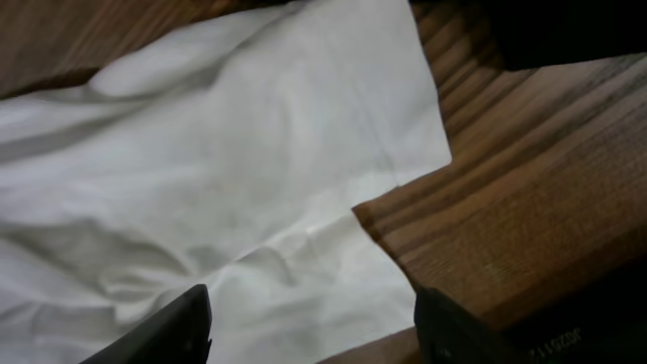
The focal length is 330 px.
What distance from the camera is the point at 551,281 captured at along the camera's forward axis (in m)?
0.178

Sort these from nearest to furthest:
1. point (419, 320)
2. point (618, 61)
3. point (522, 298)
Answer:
point (419, 320), point (618, 61), point (522, 298)

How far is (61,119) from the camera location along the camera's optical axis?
0.149 m

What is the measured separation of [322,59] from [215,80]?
0.045m

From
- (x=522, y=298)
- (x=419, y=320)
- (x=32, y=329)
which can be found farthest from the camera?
(x=32, y=329)

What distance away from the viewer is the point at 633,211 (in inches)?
6.15

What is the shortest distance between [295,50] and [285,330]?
0.158 metres

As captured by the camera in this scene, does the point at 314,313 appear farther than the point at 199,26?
Yes

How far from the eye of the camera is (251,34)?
0.128 m

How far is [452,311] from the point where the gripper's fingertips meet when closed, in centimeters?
3.7

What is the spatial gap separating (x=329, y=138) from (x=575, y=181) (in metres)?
0.117

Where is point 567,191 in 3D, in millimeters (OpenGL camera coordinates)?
(117, -5, -154)

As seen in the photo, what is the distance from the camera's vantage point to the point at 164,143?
0.491ft

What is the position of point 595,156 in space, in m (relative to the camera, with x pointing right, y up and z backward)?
(0.123, 0.011, -0.144)

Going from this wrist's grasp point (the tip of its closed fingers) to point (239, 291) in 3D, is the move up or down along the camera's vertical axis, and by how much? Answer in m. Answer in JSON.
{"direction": "down", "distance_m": 0.028}

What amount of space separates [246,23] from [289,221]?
3.58 inches

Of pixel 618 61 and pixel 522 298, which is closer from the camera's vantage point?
pixel 618 61

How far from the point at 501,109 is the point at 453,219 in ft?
0.186

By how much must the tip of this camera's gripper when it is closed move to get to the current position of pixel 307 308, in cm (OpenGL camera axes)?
(-0.7, -3.9, -9.5)

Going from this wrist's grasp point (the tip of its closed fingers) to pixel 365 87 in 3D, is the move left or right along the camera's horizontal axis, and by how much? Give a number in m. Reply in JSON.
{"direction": "right", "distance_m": 0.019}

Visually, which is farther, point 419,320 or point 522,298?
point 522,298

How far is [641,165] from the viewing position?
0.145 meters

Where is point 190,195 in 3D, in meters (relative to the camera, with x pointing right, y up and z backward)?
(-0.065, -0.007, -0.163)

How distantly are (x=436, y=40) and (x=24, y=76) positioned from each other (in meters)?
0.174

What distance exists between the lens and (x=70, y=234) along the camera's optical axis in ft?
0.578

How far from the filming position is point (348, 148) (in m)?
0.147

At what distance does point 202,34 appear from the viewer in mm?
128
